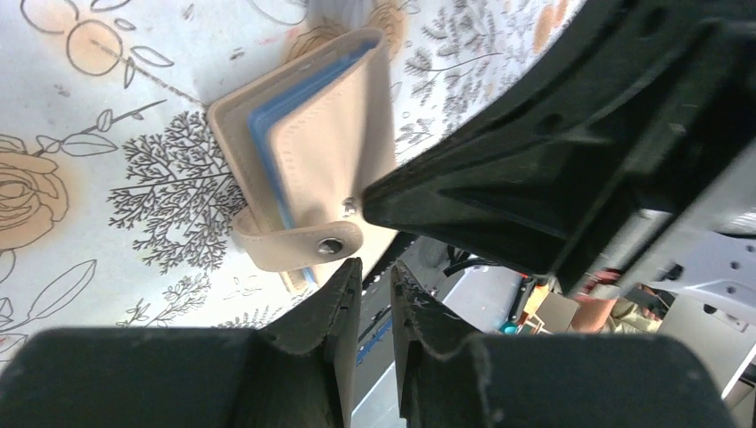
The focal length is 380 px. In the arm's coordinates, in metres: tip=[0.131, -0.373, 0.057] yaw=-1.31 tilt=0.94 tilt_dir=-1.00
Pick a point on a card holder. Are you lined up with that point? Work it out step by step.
Card holder: at (303, 125)
Where the gripper would land, going straight down: (293, 223)
Gap right in the picture ≈ -0.004 m
Gap up in the picture ≈ 0.053 m
Picture right, in the arm's axes = (cos(yaw), sin(yaw)) = (cos(-1.31), sin(-1.31)) = (0.258, -0.966)
Picture up, in the arm's axes = (-sin(yaw), cos(yaw)) = (0.966, 0.258)
Move = gap right * picture right + gap up * picture up = -0.004 * (0.258, -0.966) + 0.053 * (0.966, 0.258) = (0.050, 0.018) m
New position = tip + move = (0.131, -0.373) + (0.050, 0.018) = (0.181, -0.355) m
Length of the move = sqrt(0.050^2 + 0.018^2) = 0.053 m
Lined up (within 0.02 m)? 0.053 >= 0.02, so no
